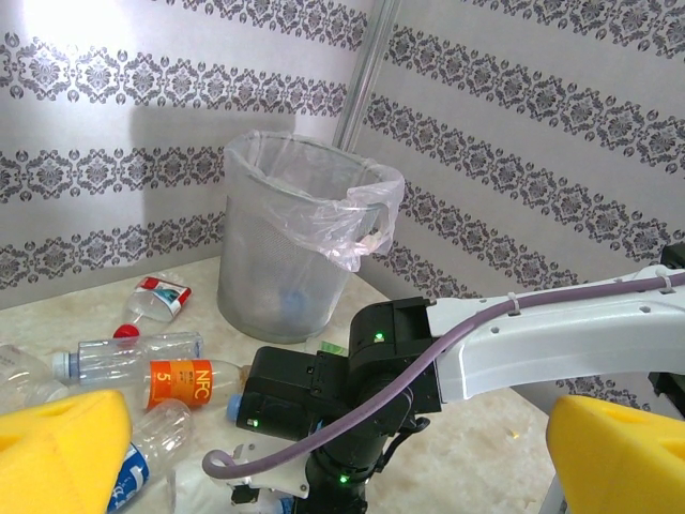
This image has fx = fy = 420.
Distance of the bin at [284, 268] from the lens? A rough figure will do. Approximately 0.62 m
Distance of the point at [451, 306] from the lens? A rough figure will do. Approximately 0.31 m
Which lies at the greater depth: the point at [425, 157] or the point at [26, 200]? The point at [425, 157]
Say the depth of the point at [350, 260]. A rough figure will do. Approximately 0.60 m
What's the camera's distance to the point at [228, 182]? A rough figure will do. Approximately 0.60 m
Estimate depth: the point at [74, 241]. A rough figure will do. Approximately 0.63 m
